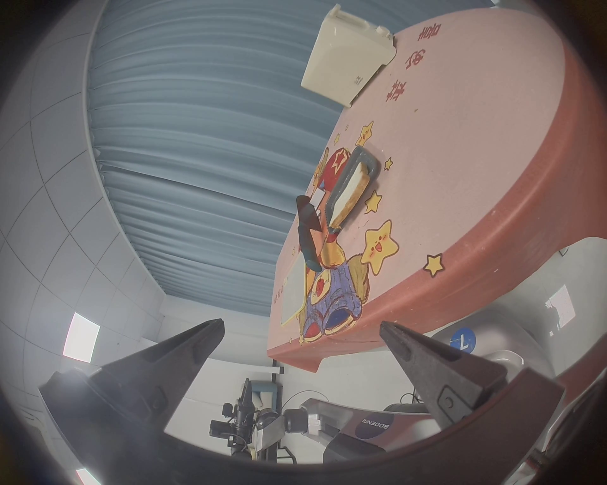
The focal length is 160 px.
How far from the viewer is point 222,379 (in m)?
2.40

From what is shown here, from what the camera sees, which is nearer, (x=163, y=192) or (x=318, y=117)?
(x=318, y=117)

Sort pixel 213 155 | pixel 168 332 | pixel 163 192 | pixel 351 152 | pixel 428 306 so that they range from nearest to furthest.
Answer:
pixel 428 306
pixel 351 152
pixel 213 155
pixel 163 192
pixel 168 332

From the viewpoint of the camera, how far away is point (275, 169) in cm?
109.0

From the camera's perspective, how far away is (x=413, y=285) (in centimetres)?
12.8

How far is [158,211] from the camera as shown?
1324mm

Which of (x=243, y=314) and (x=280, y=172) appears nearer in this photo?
(x=280, y=172)

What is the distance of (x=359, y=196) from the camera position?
0.22m

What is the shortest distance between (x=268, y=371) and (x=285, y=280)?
10.402 feet

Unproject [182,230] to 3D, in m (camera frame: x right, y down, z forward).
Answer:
(-1.303, -0.122, 1.531)

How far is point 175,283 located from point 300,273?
3.18 metres

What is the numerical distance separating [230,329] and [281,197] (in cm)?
332.0

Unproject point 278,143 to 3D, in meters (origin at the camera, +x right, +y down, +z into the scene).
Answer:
(-0.160, -0.632, 0.952)

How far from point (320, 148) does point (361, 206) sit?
36.25 inches

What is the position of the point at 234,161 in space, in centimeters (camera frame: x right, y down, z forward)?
(-48.1, -55.8, 102.4)

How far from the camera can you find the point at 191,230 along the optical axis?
60.17 inches

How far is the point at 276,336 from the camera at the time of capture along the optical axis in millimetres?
597

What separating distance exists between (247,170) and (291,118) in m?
0.47

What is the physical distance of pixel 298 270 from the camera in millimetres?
518

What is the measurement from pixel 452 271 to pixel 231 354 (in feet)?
13.09

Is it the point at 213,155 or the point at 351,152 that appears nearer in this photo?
the point at 351,152

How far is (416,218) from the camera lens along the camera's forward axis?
0.14 m

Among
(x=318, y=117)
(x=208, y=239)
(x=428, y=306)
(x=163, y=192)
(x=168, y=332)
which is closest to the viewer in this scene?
(x=428, y=306)
